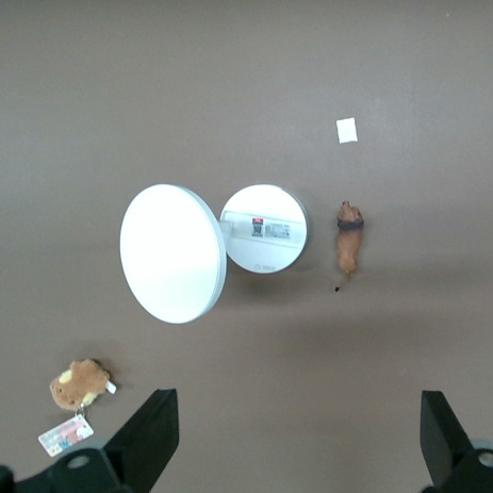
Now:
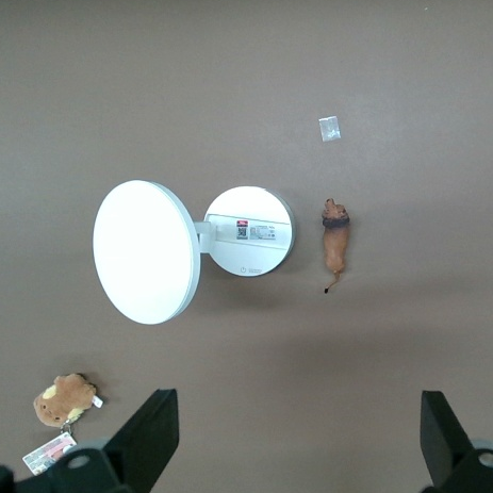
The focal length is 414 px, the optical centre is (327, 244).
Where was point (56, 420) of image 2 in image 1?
[72, 403]
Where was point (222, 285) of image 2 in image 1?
[235, 281]
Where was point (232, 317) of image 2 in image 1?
[244, 311]
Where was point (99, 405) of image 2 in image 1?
[113, 390]
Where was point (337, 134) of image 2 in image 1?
[353, 136]
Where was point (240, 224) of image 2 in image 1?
[255, 221]
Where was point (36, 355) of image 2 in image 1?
[52, 340]
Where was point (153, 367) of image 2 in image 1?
[166, 356]
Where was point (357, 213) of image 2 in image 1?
[370, 214]
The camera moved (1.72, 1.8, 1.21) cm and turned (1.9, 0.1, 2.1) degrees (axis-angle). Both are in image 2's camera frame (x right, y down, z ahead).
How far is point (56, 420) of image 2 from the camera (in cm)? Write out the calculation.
Same point in image 1: (72, 403)
Lens distortion: small
With the camera's turn undone = (72, 403) rotated by (-1.9, -0.1, -2.1) degrees = (74, 429)
Disparity in x = 74 - 56 = 18 px
Pixels from centre = 74 - 327 = -253 px
Depth = (focal length * move right - pixels from centre * move ahead) / disparity = (414 * 1.72 - (-253) * 1.21) / 18 = (712.08 - (-306.13)) / 18 = 1018.21 / 18 = 56.6 cm
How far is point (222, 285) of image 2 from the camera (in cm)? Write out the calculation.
Same point in image 1: (235, 281)
Lens distortion: small
With the camera's turn undone = (235, 281) rotated by (-1.9, -0.1, -2.1) degrees = (236, 298)
Disparity in x = 236 - 222 = 14 px
Pixels from centre = 236 - 327 = -91 px
Depth = (focal length * move right - pixels from centre * move ahead) / disparity = (414 * 1.72 - (-91) * 1.21) / 14 = (712.08 - (-110.11)) / 14 = 822.19 / 14 = 58.7 cm
